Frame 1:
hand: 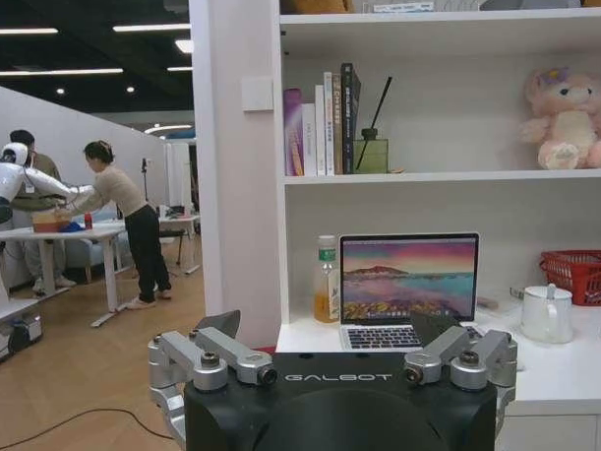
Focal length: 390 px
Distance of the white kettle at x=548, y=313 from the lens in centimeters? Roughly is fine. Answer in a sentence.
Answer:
It's about 75cm away.
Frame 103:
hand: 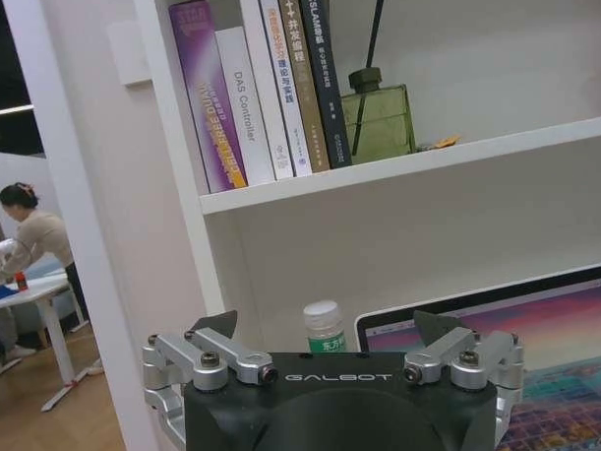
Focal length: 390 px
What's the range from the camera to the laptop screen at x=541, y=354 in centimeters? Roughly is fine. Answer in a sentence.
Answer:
It's about 35cm away.
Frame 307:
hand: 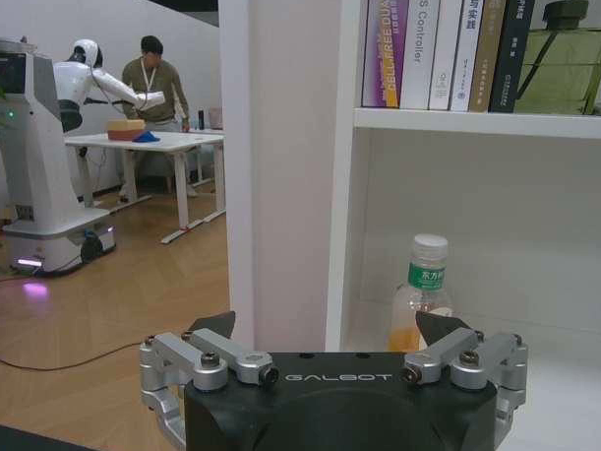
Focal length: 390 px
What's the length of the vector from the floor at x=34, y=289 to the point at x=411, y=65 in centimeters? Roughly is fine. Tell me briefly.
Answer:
Roughly 251cm in a straight line.
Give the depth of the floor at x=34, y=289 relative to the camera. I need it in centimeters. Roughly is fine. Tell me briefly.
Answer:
Depth: 223cm.
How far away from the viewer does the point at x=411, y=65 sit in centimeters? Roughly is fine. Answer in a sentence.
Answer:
The point at x=411, y=65 sits about 42cm away.
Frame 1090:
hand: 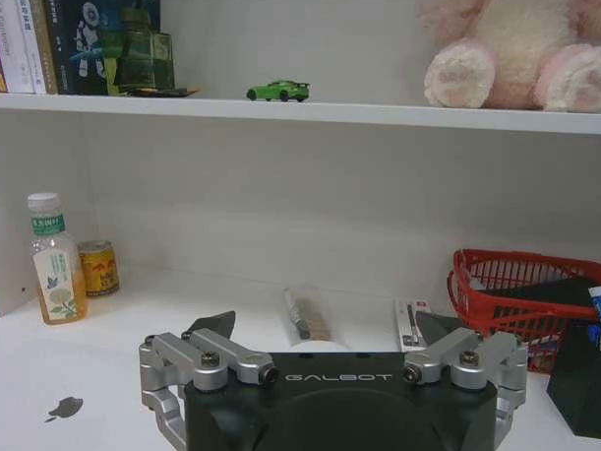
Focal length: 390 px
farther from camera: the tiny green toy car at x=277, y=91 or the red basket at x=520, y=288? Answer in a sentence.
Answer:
The red basket is further.
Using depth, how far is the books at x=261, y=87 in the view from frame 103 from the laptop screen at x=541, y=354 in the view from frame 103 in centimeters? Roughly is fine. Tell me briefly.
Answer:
Somewhere around 38cm.
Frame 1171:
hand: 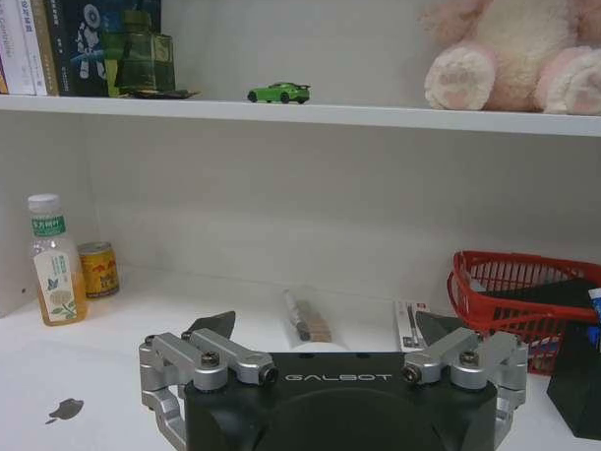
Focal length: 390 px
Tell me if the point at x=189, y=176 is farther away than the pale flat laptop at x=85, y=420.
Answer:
yes
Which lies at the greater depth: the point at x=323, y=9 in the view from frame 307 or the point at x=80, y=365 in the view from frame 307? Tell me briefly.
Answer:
Farther: the point at x=80, y=365 in the view from frame 307
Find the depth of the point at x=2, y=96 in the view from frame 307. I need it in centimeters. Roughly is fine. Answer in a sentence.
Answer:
The depth is 191cm.
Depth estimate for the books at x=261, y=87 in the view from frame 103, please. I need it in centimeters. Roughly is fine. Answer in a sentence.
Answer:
The books at x=261, y=87 in the view from frame 103 sits about 41cm away.
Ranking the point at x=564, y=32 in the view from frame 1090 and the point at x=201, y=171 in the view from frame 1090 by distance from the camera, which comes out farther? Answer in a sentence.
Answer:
It's the point at x=201, y=171 in the view from frame 1090.
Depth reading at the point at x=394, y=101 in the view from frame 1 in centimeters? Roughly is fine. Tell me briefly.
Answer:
108cm, roughly.
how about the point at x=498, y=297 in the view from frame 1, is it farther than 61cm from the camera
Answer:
yes
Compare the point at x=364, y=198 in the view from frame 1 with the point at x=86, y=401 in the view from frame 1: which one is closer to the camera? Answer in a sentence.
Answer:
That would be the point at x=364, y=198 in the view from frame 1.
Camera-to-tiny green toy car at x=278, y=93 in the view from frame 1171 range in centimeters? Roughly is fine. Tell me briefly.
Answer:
Roughly 47cm from the viewpoint.
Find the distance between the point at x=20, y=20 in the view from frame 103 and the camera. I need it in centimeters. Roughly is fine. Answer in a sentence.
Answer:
It's 57cm away.
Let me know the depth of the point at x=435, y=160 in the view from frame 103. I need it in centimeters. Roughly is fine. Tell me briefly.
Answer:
Roughly 38cm.
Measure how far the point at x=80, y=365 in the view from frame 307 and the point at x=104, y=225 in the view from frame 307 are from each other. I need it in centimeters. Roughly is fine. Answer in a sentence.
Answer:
It comes to 128cm.
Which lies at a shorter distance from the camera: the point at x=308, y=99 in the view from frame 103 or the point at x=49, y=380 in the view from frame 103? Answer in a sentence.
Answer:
The closer one is the point at x=308, y=99 in the view from frame 103.
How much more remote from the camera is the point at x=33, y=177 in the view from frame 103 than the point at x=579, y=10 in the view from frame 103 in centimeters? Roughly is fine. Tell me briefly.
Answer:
Roughly 358cm.
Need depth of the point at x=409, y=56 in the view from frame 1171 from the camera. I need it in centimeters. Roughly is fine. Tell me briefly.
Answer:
59cm.
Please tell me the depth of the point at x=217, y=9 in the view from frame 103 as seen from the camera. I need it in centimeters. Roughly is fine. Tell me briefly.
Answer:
56cm, roughly.
